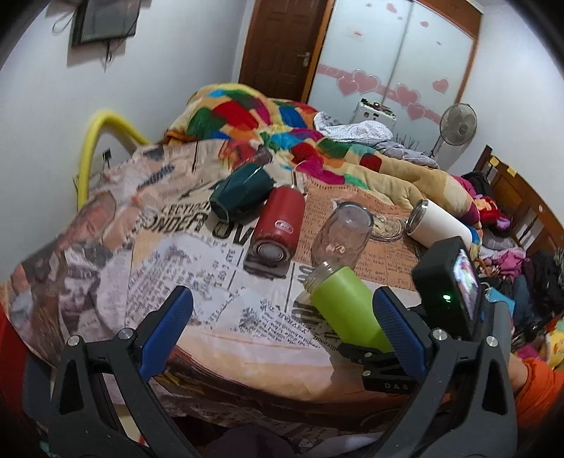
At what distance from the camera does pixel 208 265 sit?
27.0 cm

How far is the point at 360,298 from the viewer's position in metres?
0.208

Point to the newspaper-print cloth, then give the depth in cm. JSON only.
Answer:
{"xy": [219, 289], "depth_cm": 25.1}

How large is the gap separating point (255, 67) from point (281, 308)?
2.897 meters

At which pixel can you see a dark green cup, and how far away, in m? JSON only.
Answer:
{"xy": [240, 190], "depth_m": 0.302}

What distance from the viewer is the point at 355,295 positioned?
210mm

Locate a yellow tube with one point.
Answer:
[89, 147]

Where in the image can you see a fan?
(458, 123)

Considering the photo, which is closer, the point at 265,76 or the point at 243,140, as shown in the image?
the point at 243,140

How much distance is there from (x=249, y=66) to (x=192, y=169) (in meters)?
2.476

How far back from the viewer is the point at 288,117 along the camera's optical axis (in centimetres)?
91.2

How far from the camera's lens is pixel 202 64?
151.7cm

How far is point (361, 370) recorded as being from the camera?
202mm

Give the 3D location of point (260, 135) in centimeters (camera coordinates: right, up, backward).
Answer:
(-7.6, 32.5, -71.5)

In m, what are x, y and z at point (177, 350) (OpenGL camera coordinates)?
(-0.114, -0.133, -0.186)

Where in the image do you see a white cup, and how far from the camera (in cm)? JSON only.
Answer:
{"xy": [441, 222], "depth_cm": 31.7}

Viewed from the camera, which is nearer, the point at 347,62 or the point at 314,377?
the point at 314,377

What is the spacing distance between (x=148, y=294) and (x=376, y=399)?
31.1cm

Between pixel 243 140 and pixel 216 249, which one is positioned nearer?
pixel 216 249

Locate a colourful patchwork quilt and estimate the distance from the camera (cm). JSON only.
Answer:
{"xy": [282, 123], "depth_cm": 88.7}

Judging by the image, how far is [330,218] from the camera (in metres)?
0.277

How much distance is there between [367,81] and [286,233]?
6.896 ft

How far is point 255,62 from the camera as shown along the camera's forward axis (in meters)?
2.134
